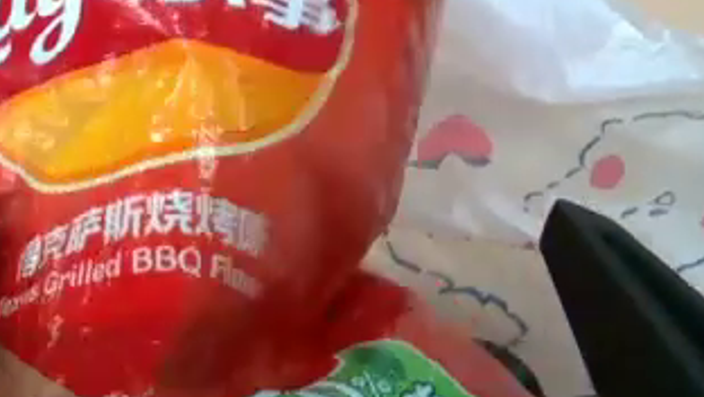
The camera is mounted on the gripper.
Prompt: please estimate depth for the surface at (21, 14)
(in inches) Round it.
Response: 4 inches

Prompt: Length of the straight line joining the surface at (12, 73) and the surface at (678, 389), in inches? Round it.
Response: 4 inches

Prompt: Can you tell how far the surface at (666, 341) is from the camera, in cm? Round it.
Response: 10 centimetres

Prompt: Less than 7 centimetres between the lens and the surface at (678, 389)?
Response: no

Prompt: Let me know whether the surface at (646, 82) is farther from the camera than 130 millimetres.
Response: yes

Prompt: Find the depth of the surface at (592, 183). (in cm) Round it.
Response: 20 centimetres

